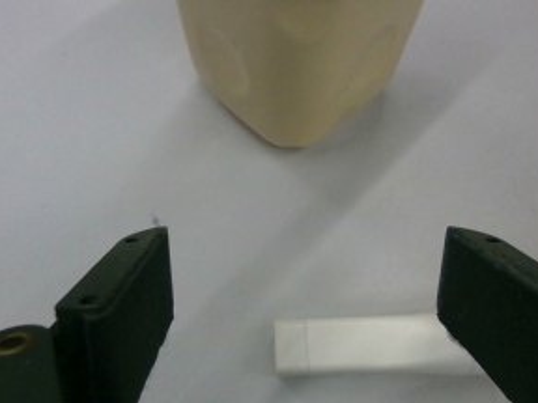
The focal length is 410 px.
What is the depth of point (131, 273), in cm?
8.1
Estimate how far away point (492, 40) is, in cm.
23.3
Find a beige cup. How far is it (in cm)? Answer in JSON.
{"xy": [299, 64], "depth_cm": 14.3}
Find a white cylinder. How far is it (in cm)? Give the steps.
Pixel: (372, 346)
Endpoints: (377, 318), (378, 370)
Apparent size = √((378 - 377)² + (370 - 318)²) = 52 px
Physical size ≈ 1.8 cm
Depth = focal length · physical size / apparent size = 410 · 1.8 / 52 = 14.2 cm
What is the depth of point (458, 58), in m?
0.228
